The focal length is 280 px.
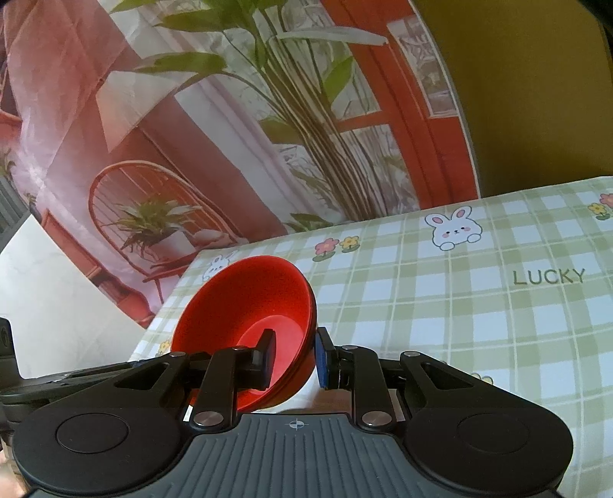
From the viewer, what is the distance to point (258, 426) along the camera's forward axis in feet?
0.184

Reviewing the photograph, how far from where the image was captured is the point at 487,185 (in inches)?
14.10

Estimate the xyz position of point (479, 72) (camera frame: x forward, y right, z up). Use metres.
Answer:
(0.250, 0.246, 0.261)

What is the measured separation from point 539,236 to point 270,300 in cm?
31.8

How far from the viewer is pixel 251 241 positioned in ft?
2.181

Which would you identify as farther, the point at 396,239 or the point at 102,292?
the point at 102,292

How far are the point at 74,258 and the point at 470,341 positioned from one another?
3.754 ft

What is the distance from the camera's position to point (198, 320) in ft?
0.681

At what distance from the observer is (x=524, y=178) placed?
32.4 centimetres

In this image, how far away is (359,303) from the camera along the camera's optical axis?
1.115 ft

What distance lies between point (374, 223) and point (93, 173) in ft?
2.107

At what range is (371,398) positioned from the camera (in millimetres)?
65

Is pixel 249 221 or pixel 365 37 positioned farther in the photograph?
pixel 249 221

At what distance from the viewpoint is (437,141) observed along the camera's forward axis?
1.128 ft

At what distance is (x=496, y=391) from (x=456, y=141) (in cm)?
38.9

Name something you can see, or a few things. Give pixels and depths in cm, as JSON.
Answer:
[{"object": "tablecloth", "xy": [460, 307], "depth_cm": 26.0}]

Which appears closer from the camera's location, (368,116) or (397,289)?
(397,289)

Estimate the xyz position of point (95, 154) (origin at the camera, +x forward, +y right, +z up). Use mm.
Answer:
(500, -446, 264)
